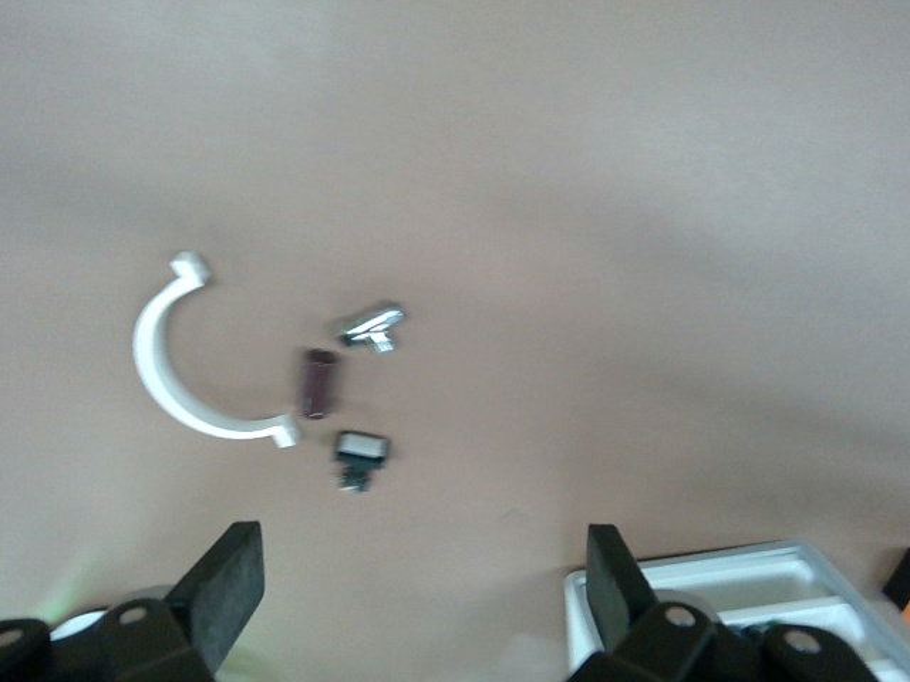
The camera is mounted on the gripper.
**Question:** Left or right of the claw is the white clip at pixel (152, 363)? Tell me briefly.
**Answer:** My answer: left.

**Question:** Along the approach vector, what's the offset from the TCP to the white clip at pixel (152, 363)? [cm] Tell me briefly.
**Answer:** 33.6 cm along the approach axis.

